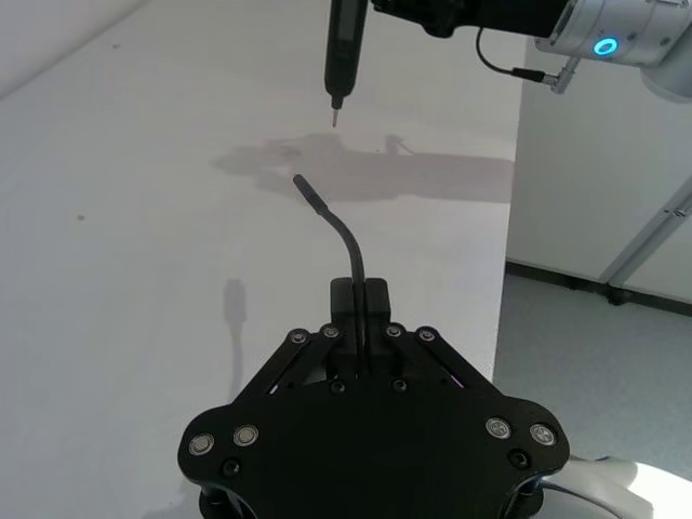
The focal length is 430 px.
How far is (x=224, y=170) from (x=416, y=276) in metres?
0.219

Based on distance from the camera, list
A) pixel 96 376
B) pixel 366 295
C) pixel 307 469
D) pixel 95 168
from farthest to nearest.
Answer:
pixel 95 168
pixel 96 376
pixel 366 295
pixel 307 469

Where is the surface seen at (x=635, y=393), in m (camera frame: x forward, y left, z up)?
(1.092, -0.744, -0.363)

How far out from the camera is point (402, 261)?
35.1 cm

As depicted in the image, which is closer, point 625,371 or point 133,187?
point 133,187

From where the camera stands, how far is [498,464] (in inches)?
3.61

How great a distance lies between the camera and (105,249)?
355 mm

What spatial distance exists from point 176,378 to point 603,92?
936 mm

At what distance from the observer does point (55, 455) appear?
25.8 centimetres

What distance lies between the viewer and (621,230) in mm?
1064

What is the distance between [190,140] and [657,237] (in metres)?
1.099

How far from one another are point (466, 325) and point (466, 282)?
0.130ft

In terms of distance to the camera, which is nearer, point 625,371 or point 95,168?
point 95,168

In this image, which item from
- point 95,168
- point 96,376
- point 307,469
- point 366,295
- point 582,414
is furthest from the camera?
point 582,414

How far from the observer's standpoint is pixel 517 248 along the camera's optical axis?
4.005 feet

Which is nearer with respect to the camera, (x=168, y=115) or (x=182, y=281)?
(x=182, y=281)

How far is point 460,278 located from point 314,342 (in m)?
0.223

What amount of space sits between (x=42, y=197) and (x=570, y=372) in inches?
47.05

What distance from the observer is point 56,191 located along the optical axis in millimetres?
391

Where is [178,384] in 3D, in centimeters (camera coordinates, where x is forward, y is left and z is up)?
(29.0, 11.5, -9.0)

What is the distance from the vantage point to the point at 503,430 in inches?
3.91

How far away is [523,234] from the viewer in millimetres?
1175

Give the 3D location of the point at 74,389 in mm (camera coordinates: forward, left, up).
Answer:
(286, 186, -93)
